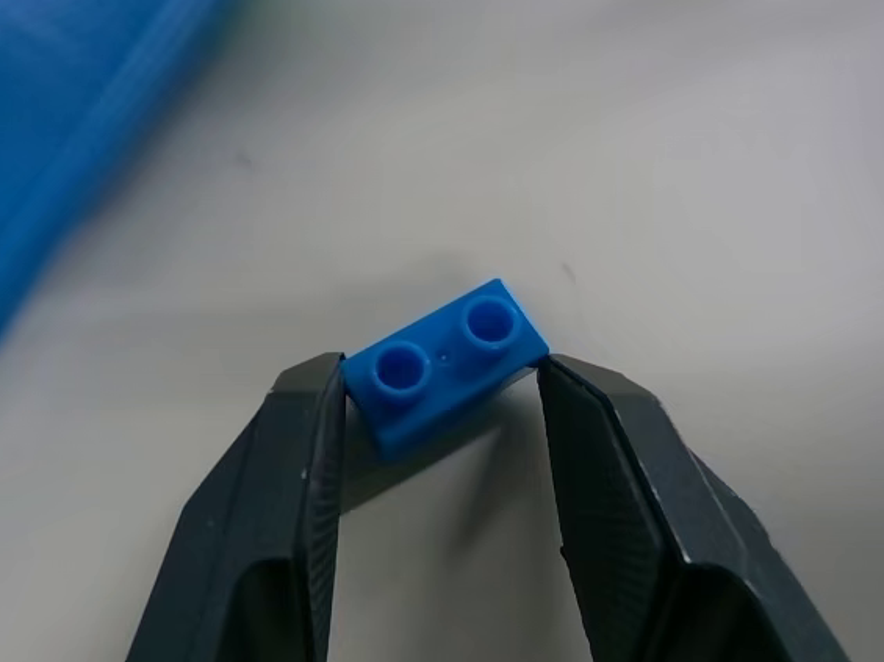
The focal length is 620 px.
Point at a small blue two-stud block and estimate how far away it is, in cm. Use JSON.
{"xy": [445, 363], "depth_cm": 9.5}
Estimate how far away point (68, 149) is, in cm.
10.1
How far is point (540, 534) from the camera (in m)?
0.09
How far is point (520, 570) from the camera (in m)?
0.09
